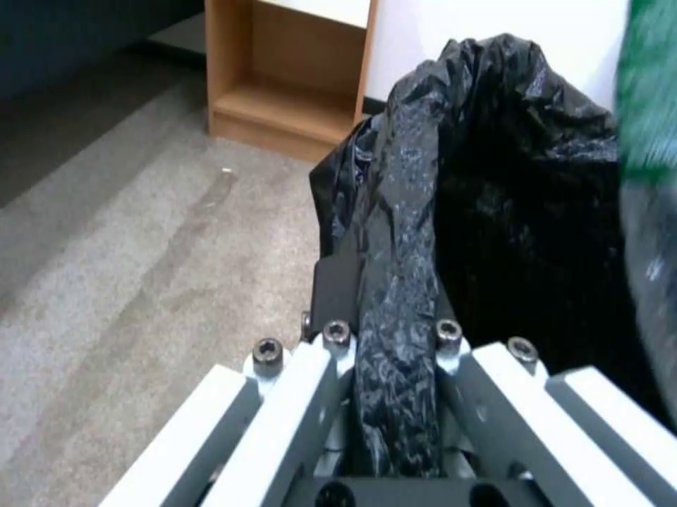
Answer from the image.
How far off is the black liner @ <399, 296> from whoever took this picture?
Answer:
100 millimeters
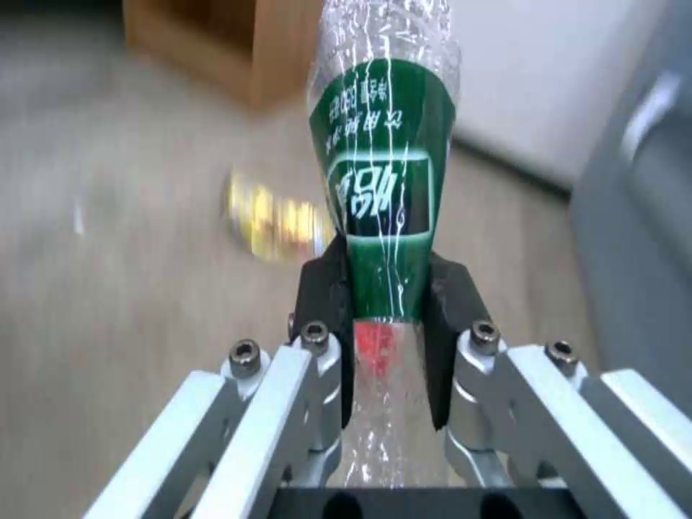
How far off is the spot at pixel <467, 47> from whoever took this picture?
Answer:
989 millimeters
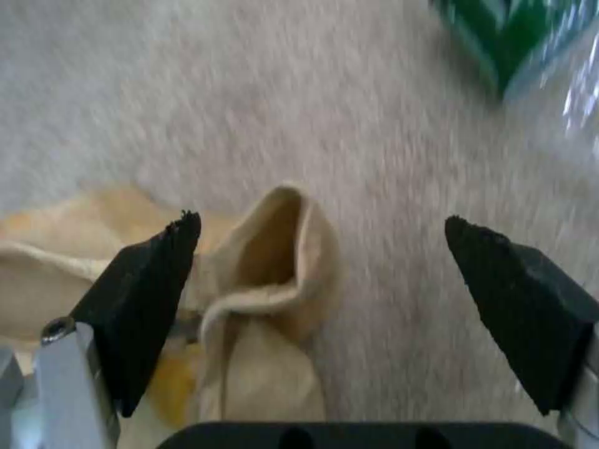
How far off is the spot at pixel <201, 167> from whoever took this picture?
Answer:
176 millimeters
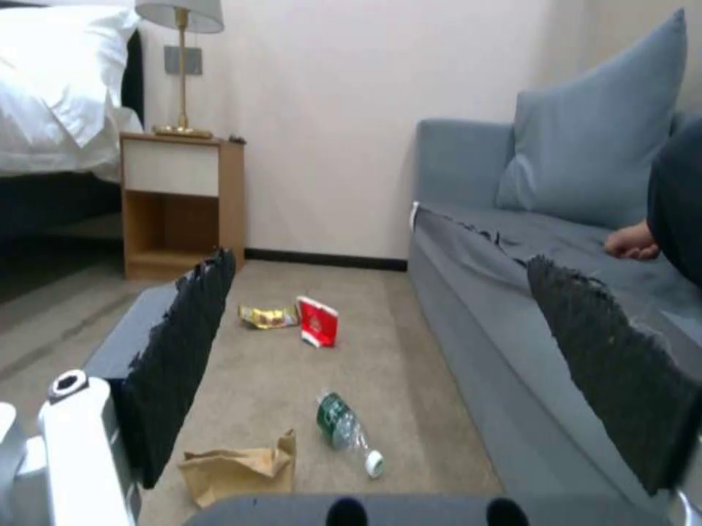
How far off is the red-and-white carton @ <317, 321> from whoever took this picture?
Answer:
1089 millimeters
